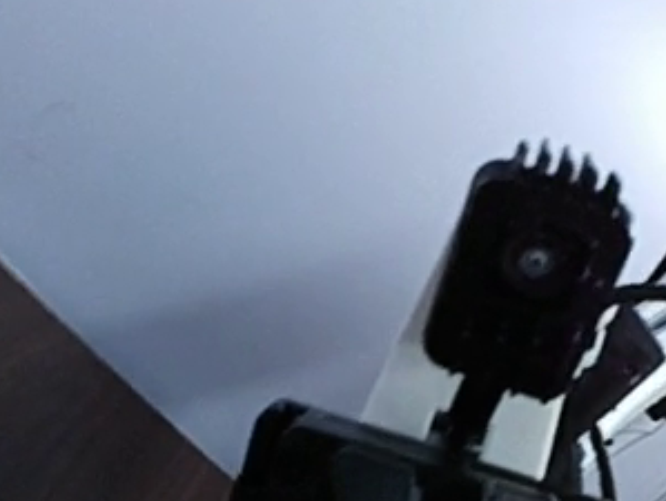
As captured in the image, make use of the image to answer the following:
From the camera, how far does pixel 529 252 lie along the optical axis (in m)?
0.155

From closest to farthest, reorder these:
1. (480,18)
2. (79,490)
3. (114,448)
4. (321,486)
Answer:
(321,486) → (79,490) → (114,448) → (480,18)

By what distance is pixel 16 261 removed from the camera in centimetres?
74.9

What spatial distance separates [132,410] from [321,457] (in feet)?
1.782

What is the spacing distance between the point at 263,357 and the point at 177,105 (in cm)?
26.7

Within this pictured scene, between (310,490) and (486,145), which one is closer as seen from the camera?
(310,490)

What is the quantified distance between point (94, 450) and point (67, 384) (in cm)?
7.9

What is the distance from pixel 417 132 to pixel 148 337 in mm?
339

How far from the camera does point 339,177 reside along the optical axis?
28.61 inches

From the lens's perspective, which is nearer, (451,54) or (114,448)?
(114,448)

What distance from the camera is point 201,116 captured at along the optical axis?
72.6cm

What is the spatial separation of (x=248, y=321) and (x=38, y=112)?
30.9 centimetres

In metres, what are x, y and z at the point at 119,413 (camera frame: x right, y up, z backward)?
(-0.194, -0.143, -0.647)

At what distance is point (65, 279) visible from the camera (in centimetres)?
74.9

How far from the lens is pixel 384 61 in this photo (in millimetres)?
713

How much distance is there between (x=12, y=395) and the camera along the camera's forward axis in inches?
21.02

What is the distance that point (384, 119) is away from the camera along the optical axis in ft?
2.358

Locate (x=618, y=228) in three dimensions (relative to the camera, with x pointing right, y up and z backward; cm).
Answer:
(5.9, 0.6, -14.9)

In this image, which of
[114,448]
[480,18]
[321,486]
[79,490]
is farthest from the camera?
[480,18]

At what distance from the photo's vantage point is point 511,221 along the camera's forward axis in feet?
0.503

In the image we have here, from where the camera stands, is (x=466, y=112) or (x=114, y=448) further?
(x=466, y=112)

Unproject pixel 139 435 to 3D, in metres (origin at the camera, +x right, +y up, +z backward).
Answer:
(-0.174, -0.162, -0.640)

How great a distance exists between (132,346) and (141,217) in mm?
134
